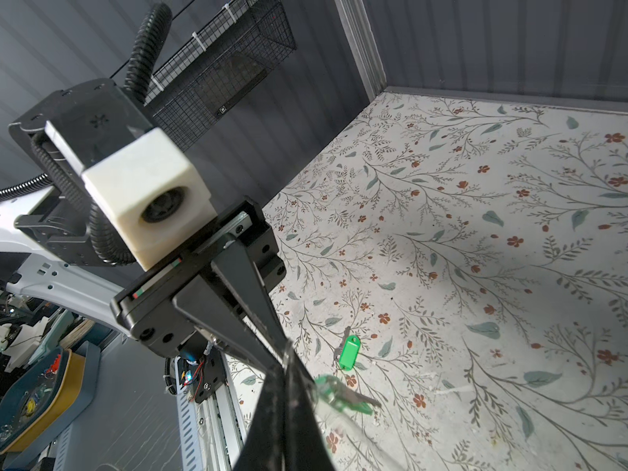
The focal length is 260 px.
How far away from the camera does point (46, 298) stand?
34.4 centimetres

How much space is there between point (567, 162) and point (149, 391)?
843mm

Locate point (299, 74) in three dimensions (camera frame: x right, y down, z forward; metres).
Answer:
(-0.043, -0.406, 0.700)

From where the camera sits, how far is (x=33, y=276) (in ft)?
1.072

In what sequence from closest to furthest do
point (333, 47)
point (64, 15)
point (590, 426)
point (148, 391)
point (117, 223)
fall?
point (117, 223)
point (590, 426)
point (64, 15)
point (148, 391)
point (333, 47)

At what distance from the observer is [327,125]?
0.810 meters

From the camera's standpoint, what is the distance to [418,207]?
0.496 metres

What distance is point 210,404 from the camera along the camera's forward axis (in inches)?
18.25

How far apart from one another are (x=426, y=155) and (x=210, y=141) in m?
0.507

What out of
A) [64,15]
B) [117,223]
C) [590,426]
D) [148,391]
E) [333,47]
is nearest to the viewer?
[117,223]

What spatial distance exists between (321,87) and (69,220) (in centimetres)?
70.4

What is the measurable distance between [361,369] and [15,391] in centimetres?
96.4

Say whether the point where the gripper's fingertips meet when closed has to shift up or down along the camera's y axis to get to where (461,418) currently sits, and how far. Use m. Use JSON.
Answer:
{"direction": "down", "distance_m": 0.139}

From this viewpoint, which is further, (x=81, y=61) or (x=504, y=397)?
(x=81, y=61)

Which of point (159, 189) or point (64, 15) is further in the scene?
point (64, 15)

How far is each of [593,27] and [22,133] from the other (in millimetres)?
674

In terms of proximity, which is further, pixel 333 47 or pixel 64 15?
pixel 333 47

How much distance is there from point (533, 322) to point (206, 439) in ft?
1.624

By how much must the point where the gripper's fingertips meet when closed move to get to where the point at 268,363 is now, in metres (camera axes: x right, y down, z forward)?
(-0.011, 0.008, 0.031)

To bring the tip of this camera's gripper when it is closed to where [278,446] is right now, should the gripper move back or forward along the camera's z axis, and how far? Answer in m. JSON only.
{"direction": "back", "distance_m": 0.032}

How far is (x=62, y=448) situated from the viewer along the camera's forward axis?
575 millimetres

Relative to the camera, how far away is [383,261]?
0.468 metres

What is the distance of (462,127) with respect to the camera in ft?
1.811

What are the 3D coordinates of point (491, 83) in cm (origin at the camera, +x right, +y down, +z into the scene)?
(36.3, -29.5, 58.4)

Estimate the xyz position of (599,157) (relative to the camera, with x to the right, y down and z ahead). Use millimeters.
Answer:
(384, -100, 405)

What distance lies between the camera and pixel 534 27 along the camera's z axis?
0.466 m

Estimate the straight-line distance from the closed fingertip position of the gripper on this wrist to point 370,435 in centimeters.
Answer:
31.6
